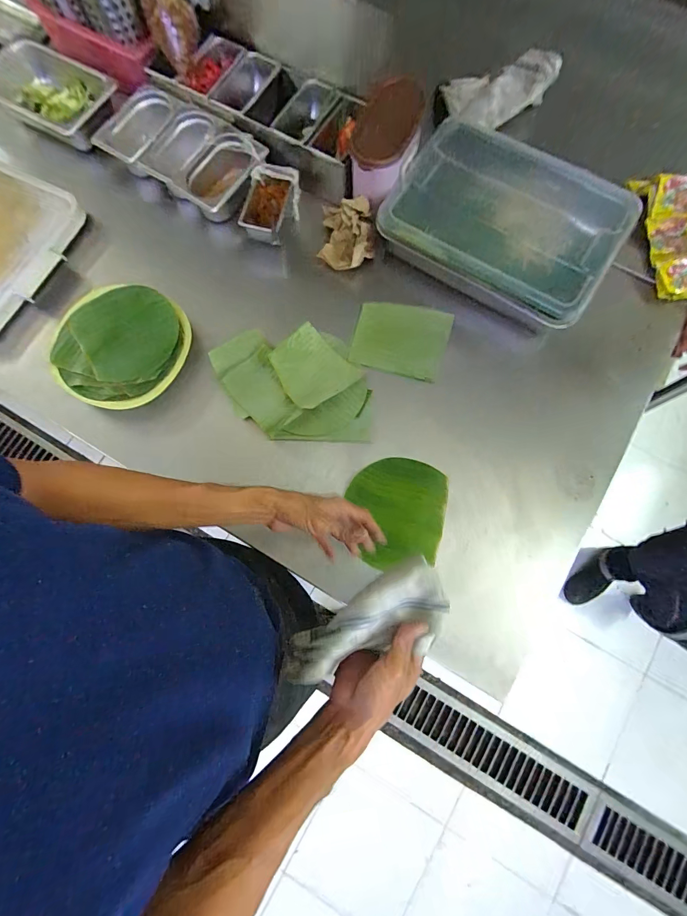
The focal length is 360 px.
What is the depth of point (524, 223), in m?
0.62
